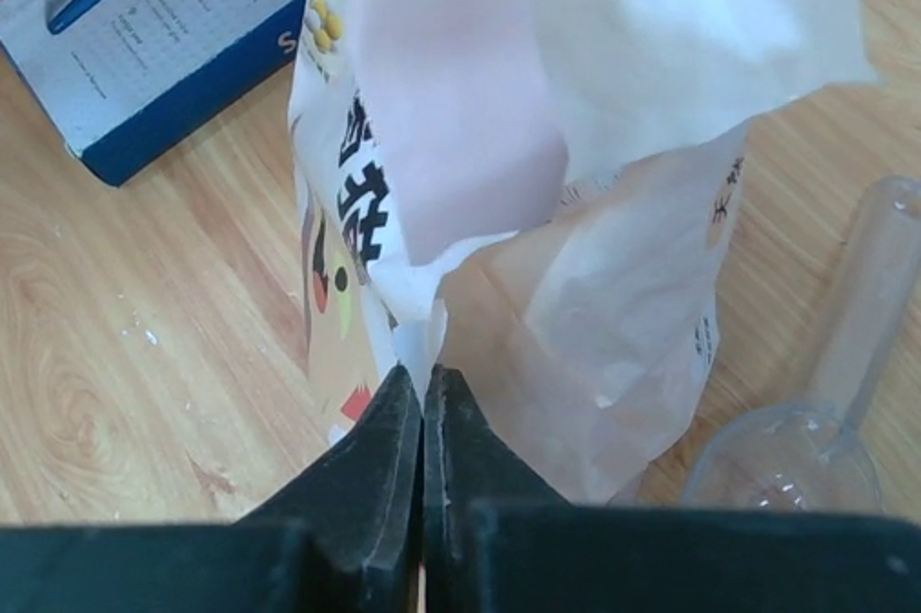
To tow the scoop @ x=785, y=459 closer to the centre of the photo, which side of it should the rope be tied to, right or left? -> left
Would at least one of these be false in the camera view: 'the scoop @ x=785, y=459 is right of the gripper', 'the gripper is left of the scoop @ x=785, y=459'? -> no
